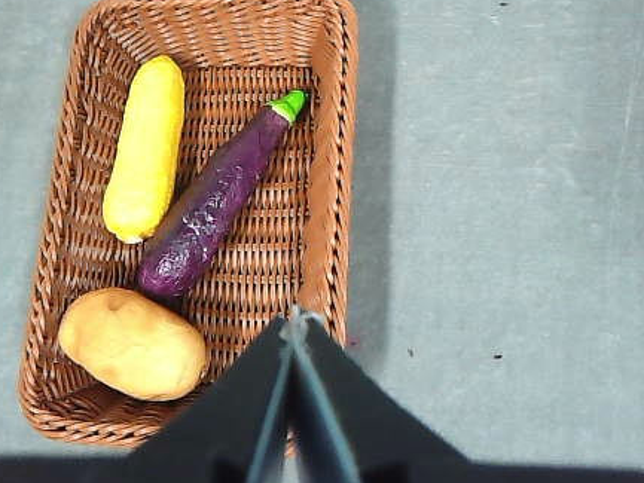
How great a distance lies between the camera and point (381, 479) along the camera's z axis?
0.068m

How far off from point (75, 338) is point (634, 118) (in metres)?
0.379

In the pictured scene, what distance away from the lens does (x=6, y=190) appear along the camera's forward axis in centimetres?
49.8

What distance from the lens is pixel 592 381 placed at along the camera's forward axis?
1.366 ft

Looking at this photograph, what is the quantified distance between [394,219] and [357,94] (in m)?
0.096

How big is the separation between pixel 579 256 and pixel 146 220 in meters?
0.275

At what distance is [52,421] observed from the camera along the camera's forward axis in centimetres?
38.2

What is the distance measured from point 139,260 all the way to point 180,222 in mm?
65

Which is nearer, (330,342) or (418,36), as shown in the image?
(330,342)

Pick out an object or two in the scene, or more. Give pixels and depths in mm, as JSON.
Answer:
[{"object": "eggplant", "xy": [217, 199], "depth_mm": 414}, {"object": "potato", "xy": [133, 345], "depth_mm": 386}]

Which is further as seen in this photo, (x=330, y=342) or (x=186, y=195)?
(x=186, y=195)

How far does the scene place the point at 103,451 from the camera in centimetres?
43.1

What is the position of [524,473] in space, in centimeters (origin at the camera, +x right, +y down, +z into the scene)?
(1.7, 2.0, 5.9)

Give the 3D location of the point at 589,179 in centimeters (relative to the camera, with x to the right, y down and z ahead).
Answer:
(17.4, -4.1, 44.1)

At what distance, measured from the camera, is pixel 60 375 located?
407 mm

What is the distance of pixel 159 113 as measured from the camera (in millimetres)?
434

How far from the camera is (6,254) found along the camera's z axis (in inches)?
19.17

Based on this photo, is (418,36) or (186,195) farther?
(418,36)
